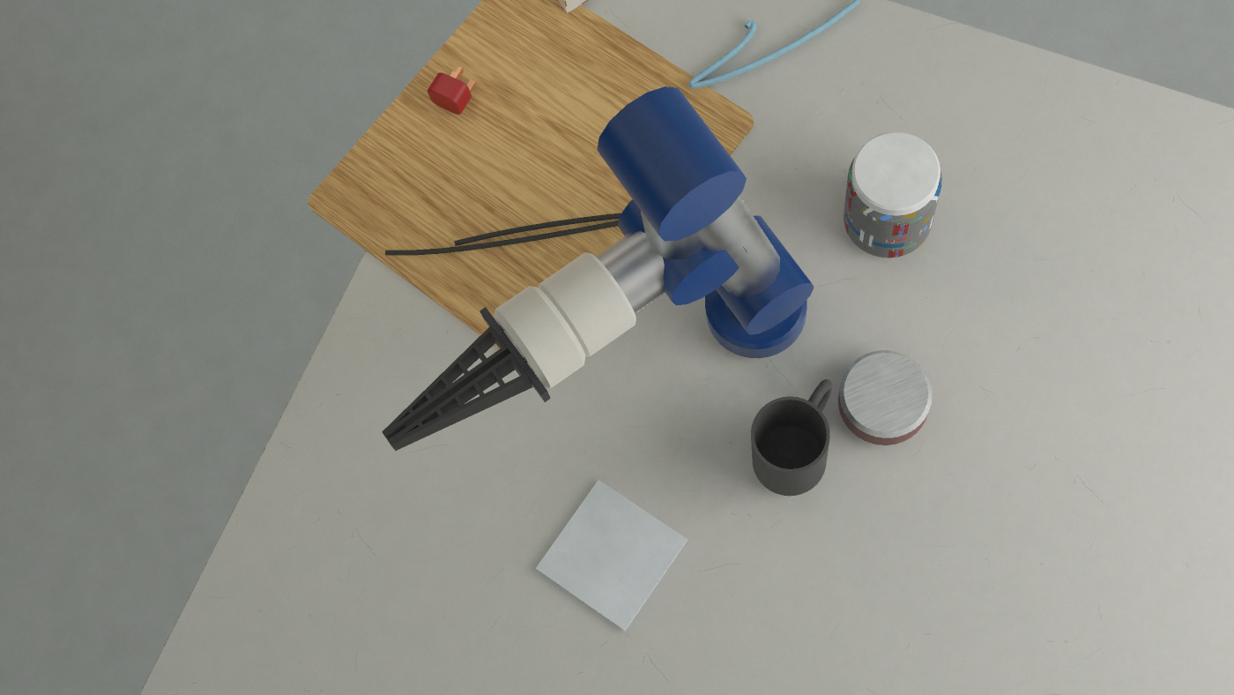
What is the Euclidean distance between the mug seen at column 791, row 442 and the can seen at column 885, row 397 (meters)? The distance is about 0.1 metres.
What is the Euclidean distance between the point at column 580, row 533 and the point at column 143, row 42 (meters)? The distance is about 1.7 metres.
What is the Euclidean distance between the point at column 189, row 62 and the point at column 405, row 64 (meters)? The distance is about 0.4 metres.
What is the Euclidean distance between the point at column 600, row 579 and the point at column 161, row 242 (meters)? The distance is about 1.5 metres.
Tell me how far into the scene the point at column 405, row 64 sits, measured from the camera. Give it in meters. Estimated at 2.7 metres.
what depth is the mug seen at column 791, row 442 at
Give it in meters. 1.4 metres or so.
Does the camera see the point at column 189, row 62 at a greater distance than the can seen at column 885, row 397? yes
